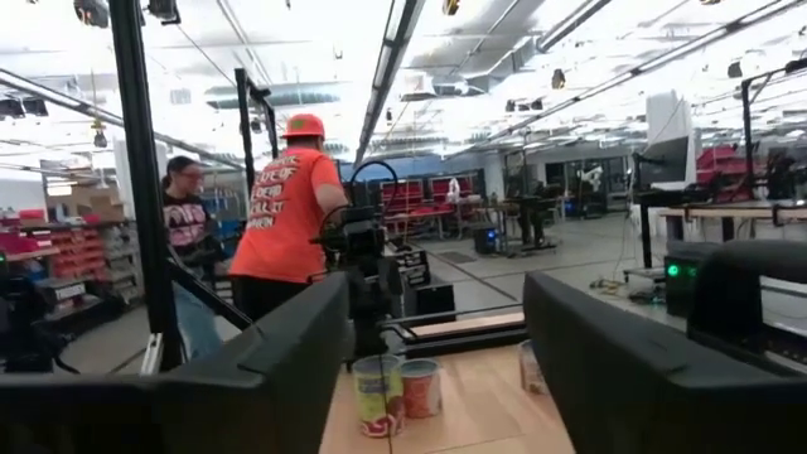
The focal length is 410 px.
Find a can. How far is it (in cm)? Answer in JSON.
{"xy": [376, 370], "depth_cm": 52.0}
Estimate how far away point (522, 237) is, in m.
5.23
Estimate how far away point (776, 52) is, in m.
4.13
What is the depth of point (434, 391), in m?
0.55
